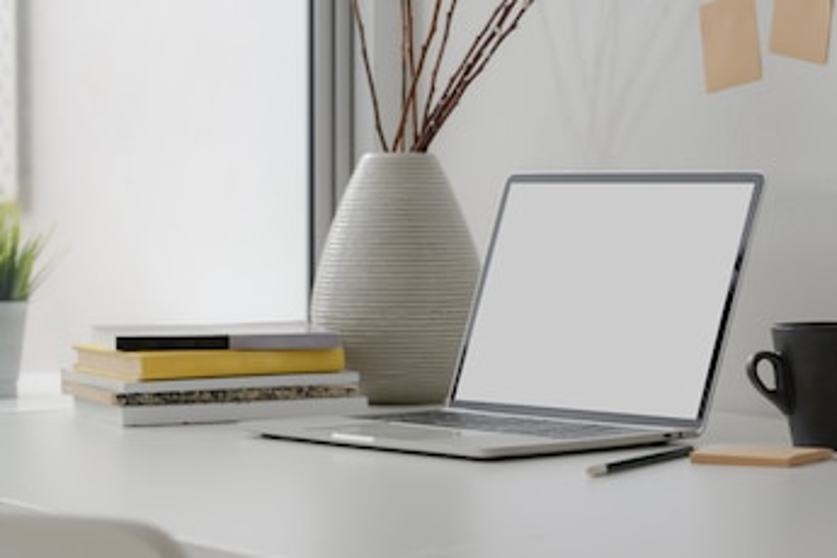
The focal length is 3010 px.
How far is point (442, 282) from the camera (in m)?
2.690
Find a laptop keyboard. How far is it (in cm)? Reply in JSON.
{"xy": [508, 425], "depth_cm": 245.3}
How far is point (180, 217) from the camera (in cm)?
345.1
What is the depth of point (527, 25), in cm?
288.6
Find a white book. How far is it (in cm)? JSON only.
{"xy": [212, 411], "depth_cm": 255.4}
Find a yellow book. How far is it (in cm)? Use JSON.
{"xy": [205, 362], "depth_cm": 256.1}
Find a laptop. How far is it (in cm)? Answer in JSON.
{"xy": [583, 323], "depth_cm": 254.8}
